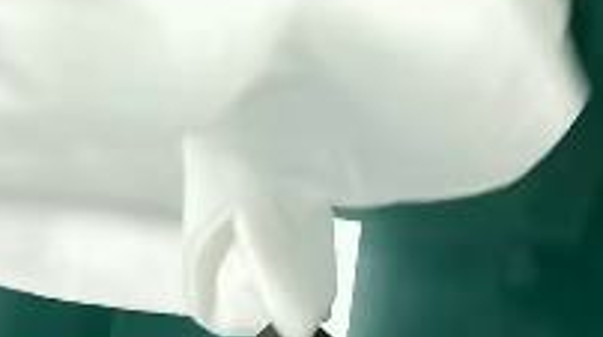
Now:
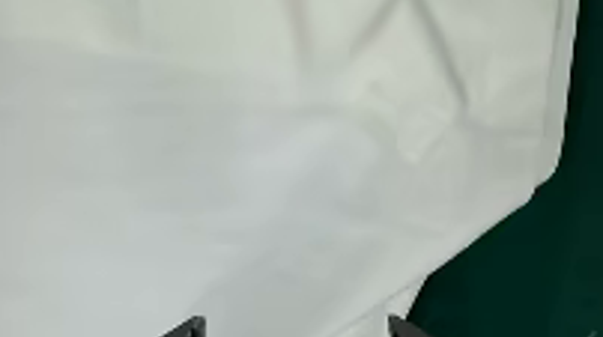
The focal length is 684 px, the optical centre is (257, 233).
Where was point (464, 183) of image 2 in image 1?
out of view
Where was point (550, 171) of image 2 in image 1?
out of view
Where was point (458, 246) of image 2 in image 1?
out of view
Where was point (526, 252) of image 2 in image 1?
out of view
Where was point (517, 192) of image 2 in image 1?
out of view
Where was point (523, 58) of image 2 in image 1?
out of view
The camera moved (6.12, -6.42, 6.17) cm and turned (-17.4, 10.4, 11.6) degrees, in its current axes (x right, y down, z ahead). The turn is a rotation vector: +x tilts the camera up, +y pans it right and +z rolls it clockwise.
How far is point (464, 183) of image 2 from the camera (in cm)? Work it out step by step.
Match in image 1: out of view, so can't triangulate
Depth by eye ≈ 26.3 cm
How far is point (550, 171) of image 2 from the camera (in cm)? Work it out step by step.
Match in image 1: out of view, so can't triangulate
Depth by eye ≈ 25.7 cm
